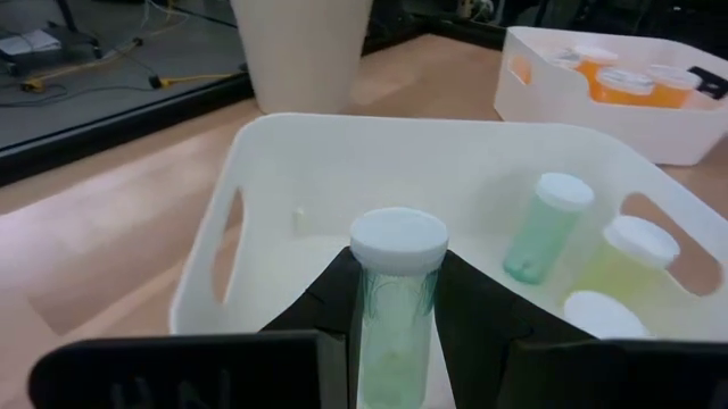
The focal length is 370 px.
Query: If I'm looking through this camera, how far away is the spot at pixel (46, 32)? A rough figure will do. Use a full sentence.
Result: The spot at pixel (46, 32) sits 256 cm from the camera.
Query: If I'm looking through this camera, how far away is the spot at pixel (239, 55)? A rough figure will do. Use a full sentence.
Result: The spot at pixel (239, 55) sits 293 cm from the camera.
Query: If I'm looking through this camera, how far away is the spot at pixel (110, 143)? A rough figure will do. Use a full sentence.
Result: The spot at pixel (110, 143) sits 29 cm from the camera.
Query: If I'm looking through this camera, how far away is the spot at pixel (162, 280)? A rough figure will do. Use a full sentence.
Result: The spot at pixel (162, 280) sits 20 cm from the camera.
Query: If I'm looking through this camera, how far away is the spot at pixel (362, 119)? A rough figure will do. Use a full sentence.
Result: The spot at pixel (362, 119) sits 19 cm from the camera.
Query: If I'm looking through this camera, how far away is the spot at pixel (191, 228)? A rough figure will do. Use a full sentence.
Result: The spot at pixel (191, 228) sits 23 cm from the camera.
